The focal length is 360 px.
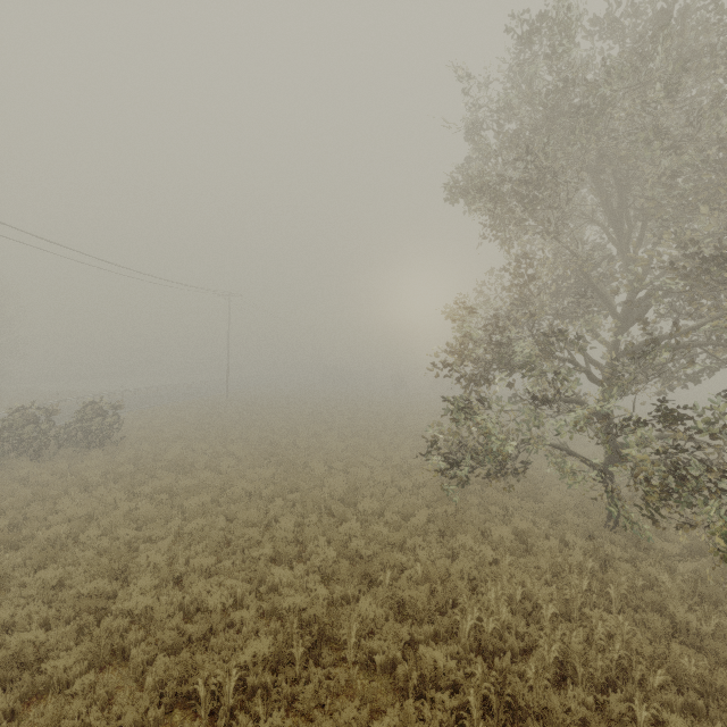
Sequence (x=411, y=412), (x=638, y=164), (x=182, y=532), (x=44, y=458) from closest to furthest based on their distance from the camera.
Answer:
1. (x=638, y=164)
2. (x=182, y=532)
3. (x=44, y=458)
4. (x=411, y=412)

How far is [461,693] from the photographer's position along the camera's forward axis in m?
5.64

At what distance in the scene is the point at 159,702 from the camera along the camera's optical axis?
568cm

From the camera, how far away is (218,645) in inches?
254

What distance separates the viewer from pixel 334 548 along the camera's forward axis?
9.01 metres

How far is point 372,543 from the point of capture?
10031mm

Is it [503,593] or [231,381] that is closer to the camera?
[503,593]

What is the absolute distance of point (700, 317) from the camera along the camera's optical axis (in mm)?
9695

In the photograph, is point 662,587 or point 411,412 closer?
point 662,587

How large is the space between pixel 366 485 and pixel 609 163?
43.1ft

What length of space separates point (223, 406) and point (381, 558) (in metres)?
30.1

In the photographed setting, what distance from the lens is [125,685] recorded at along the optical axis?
6.04m

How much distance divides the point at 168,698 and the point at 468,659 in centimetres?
500

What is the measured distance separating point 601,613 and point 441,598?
10.1ft

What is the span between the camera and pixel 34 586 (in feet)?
26.0

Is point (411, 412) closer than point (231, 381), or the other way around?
point (411, 412)

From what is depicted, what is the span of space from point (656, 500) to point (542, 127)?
919cm

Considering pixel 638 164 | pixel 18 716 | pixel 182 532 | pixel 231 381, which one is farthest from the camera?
pixel 231 381

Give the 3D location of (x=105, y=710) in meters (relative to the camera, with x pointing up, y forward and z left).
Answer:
(-5.33, 5.59, 3.97)

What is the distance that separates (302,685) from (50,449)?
1932cm
